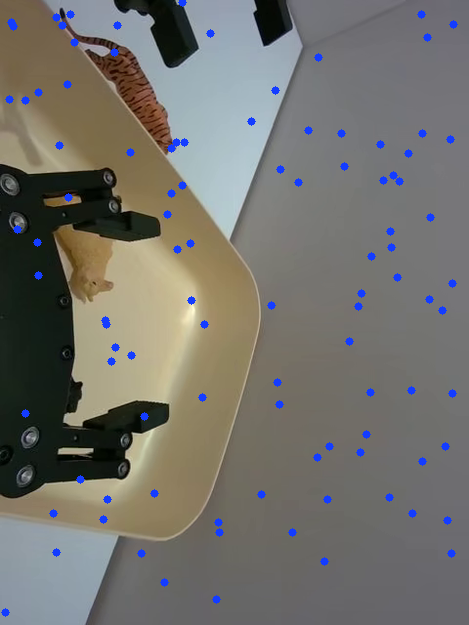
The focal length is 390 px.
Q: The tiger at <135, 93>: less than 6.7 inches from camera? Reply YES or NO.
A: NO
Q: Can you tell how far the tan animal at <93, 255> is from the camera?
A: around 11.8 inches
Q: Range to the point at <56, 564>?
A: around 11.6 inches
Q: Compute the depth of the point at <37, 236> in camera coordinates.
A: around 4.2 inches
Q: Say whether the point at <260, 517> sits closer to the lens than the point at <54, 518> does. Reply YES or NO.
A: NO
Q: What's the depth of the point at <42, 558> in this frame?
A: around 11.3 inches
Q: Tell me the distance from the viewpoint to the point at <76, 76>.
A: around 10.0 inches
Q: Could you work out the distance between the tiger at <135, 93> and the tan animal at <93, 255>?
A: around 5.9 inches
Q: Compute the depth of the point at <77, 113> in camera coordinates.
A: around 10.9 inches
